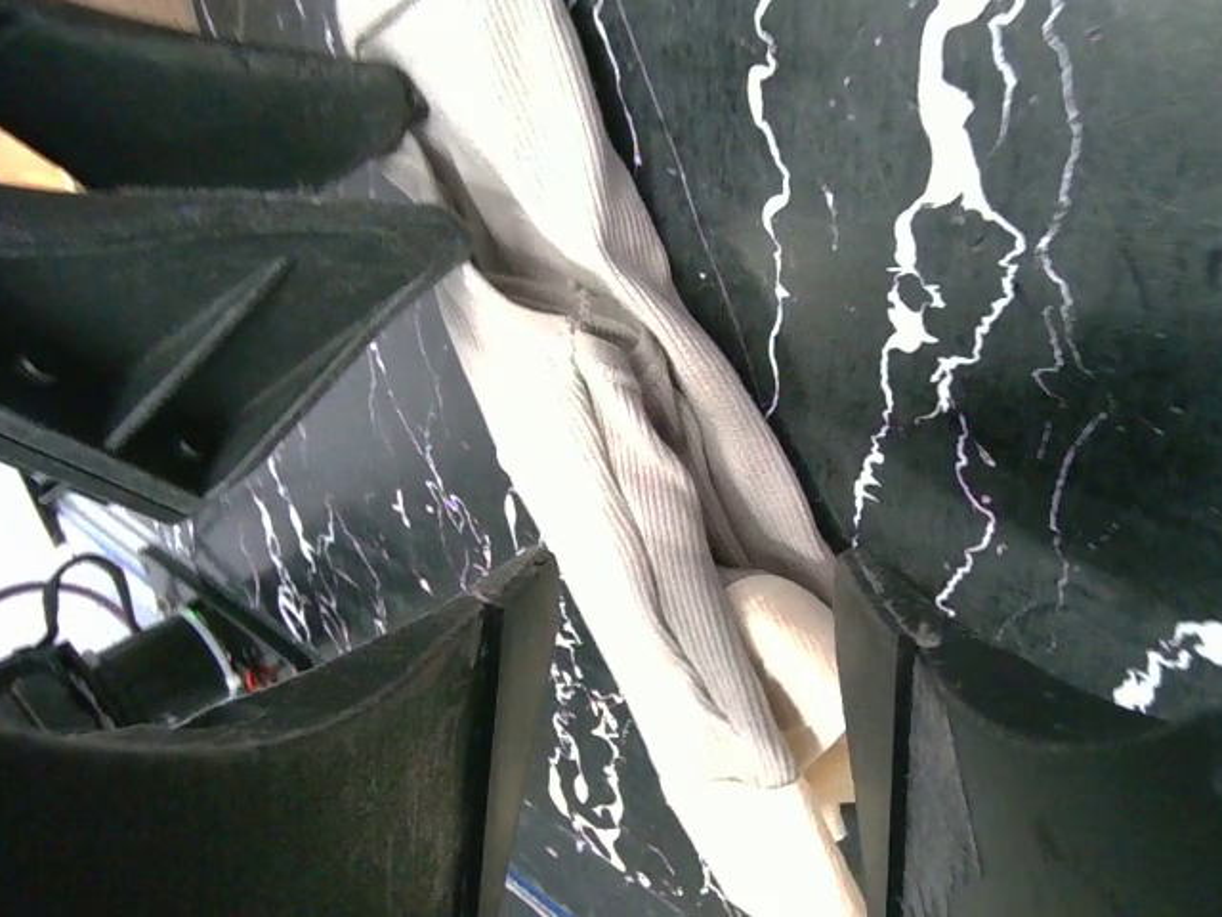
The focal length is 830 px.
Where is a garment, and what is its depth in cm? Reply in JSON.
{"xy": [640, 457], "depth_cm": 18.0}
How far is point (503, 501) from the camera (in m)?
0.269
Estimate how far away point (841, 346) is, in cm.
17.0
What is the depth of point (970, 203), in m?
0.143
